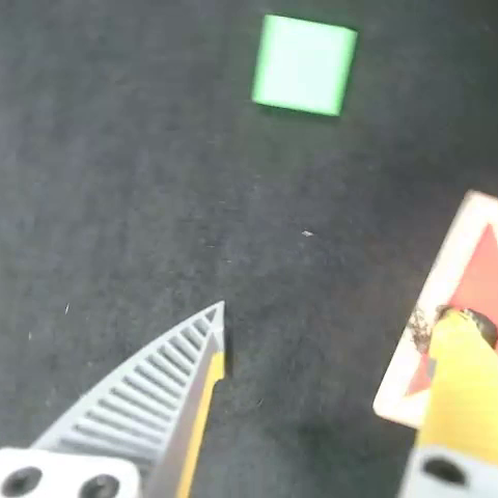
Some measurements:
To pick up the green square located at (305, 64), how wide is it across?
3.9 cm
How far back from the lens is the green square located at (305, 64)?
19.4 cm
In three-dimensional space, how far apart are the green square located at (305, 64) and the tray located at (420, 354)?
14.7 cm
